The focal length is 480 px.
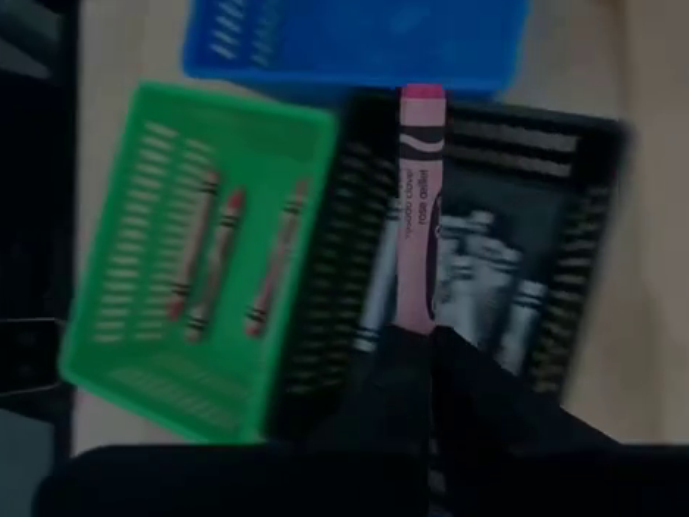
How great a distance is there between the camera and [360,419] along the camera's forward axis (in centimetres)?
6.3

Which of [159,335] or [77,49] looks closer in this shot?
[159,335]

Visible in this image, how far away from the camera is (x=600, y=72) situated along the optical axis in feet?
0.683

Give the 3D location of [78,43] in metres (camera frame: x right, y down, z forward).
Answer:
(-0.180, -0.147, 0.341)

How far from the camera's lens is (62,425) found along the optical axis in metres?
0.318

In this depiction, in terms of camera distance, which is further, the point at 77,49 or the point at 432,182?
the point at 77,49

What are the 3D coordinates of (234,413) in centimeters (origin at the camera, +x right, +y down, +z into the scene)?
(-5.2, 7.4, 23.4)

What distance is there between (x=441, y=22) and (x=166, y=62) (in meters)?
0.176

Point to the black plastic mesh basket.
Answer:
[560, 257]

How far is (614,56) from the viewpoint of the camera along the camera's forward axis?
20.6 centimetres

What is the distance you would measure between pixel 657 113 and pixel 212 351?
254 millimetres

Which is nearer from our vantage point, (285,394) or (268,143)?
(285,394)

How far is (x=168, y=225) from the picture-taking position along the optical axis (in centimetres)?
27.4

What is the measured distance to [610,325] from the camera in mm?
200

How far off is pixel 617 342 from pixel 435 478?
0.322 ft

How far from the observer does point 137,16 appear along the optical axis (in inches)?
12.71

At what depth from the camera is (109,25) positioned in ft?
1.090

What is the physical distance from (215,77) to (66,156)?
0.171 meters
